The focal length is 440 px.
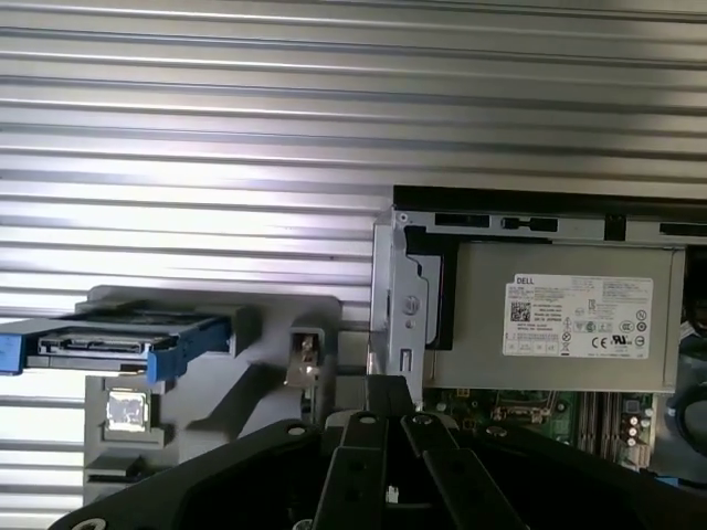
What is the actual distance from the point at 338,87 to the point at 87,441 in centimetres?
37.5

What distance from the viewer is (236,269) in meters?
0.378

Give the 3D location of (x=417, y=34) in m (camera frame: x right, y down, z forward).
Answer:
(0.053, -0.201, 0.370)

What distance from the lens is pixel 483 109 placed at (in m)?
0.374

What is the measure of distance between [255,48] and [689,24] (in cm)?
37.3

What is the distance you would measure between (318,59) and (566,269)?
0.271 metres

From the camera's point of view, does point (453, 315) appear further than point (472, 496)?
Yes

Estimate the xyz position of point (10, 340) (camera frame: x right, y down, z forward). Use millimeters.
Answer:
(-176, 36, 221)

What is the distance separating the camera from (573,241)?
218mm

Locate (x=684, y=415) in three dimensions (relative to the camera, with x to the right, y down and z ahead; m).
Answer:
(0.293, 0.129, 0.384)

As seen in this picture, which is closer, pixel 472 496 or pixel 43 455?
pixel 472 496

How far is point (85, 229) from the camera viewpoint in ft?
1.233

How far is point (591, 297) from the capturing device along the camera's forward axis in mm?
225

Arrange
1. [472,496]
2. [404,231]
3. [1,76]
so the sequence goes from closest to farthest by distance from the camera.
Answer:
[472,496], [404,231], [1,76]

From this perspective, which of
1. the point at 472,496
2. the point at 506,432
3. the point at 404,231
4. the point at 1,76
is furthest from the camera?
the point at 1,76

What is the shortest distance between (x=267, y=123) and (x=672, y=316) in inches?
12.57

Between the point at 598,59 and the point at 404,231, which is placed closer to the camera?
the point at 404,231

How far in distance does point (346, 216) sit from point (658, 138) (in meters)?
0.282

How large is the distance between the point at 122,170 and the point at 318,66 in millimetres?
191

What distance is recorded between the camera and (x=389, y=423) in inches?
5.14

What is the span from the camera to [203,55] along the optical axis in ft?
1.215

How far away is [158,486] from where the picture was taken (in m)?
0.089

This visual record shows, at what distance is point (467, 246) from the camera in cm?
22.2
